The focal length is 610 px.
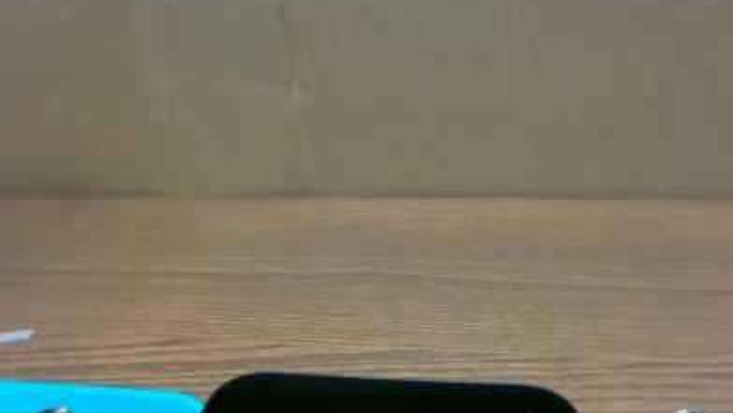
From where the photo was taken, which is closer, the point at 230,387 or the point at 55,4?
the point at 230,387

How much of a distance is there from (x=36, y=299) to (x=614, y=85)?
54.4cm

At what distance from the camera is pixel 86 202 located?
69.2cm

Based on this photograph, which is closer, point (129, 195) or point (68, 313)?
point (68, 313)

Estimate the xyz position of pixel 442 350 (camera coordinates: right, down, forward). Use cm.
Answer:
(5.1, 9.7, 40.5)

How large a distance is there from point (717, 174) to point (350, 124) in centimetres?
36.5

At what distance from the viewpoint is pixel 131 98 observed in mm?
644

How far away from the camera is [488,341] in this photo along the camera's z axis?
0.413 m

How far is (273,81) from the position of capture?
612 millimetres

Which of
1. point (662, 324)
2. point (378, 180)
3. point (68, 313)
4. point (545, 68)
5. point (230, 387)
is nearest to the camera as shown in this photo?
point (230, 387)

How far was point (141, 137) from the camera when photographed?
664 mm

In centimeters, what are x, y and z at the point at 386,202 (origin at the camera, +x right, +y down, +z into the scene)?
(2.0, -0.3, 63.0)

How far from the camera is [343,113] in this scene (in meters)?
0.618

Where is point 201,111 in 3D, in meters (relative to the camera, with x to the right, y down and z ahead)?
(-0.173, -0.100, 0.639)

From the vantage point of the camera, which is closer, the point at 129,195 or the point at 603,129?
the point at 603,129

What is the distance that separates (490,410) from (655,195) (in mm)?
391

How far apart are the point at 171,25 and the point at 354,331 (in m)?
0.366

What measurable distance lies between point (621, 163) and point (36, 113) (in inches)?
24.64

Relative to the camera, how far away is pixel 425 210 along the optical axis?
0.611m

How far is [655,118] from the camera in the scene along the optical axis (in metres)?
0.574

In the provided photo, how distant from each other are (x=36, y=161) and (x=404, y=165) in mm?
428

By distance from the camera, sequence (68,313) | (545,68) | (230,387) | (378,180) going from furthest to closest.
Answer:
(378,180), (545,68), (68,313), (230,387)

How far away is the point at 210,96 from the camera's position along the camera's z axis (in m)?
0.629
